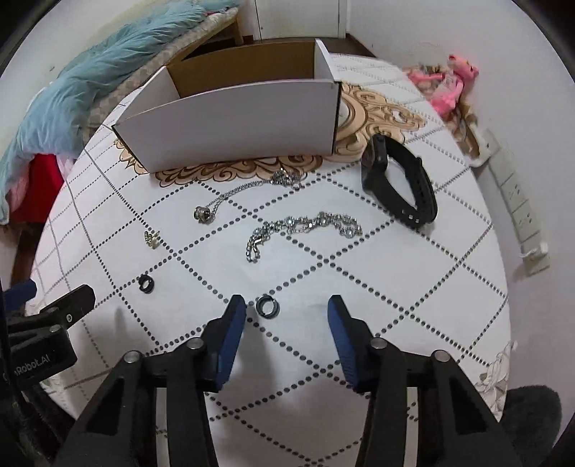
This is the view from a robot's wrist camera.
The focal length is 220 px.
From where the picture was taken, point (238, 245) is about 15 centimetres away.
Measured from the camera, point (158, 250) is 15 centimetres away.
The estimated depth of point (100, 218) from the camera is 17 centimetres.
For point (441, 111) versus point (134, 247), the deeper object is point (441, 111).
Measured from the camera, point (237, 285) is 14 centimetres away.
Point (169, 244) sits 15 centimetres from the camera.
